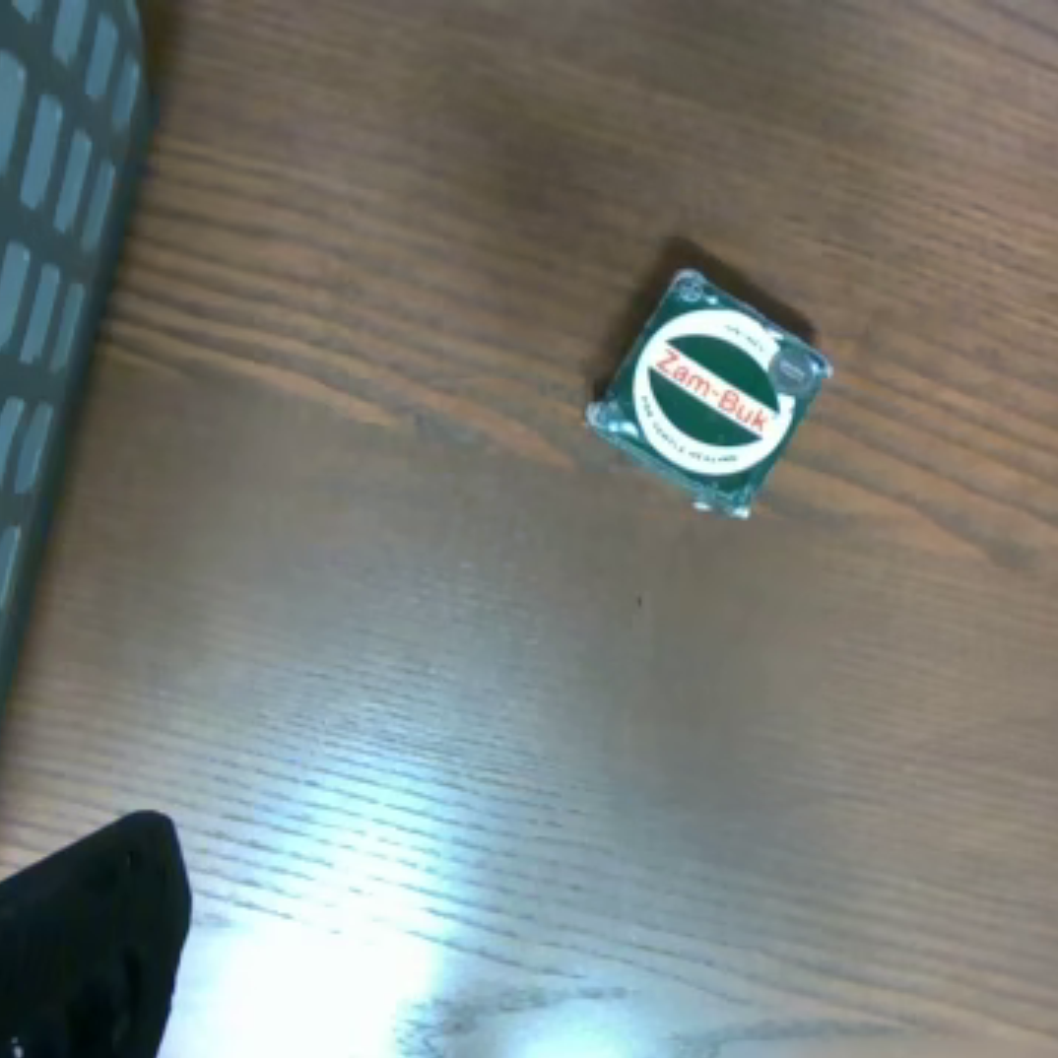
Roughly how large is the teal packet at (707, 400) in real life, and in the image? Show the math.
Real size ≈ 6.4 cm
Edge pixels: (659, 474), (763, 316)
Apparent size = √((763 - 659)² + (474 - 316)²) = 189 px
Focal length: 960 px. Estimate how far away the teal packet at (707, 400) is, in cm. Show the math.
Depth = focal length · real size / apparent size = 960 · 6.4 / 189 = 32.5 cm
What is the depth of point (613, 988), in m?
0.346
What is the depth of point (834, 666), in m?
0.356
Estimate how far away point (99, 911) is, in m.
0.084
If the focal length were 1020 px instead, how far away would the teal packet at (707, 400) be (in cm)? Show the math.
Depth = focal length · real size / apparent size = 1020 · 6.4 / 189 = 34.5 cm
